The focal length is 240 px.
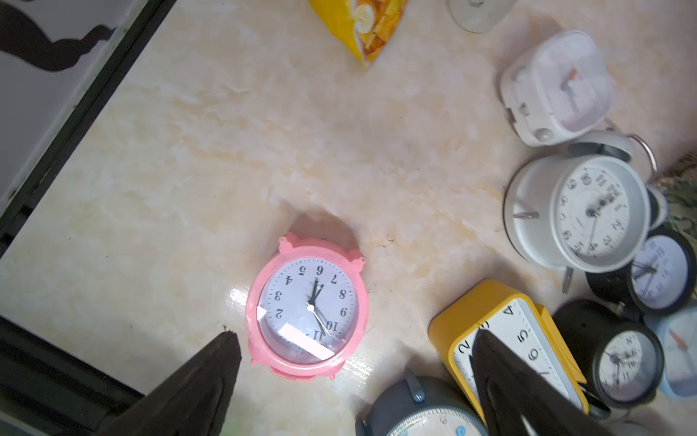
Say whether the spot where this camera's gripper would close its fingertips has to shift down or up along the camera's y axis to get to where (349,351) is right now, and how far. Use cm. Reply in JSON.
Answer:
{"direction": "down", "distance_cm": 6.5}

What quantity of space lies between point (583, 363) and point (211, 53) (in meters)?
0.459

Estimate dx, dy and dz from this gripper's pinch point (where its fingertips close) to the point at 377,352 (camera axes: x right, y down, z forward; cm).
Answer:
(2.7, 9.0, 15.8)

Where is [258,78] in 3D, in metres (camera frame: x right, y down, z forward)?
(-0.091, -0.119, 0.238)

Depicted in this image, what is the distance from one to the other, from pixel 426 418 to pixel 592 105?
0.321 m

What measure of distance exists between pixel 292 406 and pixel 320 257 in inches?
6.11

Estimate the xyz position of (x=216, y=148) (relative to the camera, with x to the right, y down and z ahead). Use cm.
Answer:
(-13.0, -5.5, 23.4)

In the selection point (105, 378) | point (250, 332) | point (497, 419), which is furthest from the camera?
point (105, 378)

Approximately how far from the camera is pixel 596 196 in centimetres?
23.0

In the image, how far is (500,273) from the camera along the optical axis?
0.268m

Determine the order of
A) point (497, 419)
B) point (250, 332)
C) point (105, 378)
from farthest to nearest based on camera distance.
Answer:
point (105, 378)
point (250, 332)
point (497, 419)

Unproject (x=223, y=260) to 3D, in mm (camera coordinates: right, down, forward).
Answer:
(-124, 47, 236)

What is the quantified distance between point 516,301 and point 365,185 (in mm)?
181

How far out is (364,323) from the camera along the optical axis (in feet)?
0.696

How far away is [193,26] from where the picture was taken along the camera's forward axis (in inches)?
9.11

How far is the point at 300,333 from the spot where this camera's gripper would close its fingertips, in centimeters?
13.6

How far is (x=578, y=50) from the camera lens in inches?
9.26

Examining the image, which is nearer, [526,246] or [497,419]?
[497,419]

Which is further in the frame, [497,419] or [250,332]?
[250,332]

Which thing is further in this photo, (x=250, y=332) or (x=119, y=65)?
(x=119, y=65)

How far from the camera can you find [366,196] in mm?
250

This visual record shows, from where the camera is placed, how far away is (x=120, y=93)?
0.226 m

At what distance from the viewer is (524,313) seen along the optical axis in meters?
0.239

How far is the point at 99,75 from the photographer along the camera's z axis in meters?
0.226

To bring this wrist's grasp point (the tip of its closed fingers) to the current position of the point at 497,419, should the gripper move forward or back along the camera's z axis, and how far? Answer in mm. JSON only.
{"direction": "back", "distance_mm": 20}

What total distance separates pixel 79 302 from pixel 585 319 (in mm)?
493

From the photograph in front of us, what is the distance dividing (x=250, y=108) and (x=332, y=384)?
272 mm
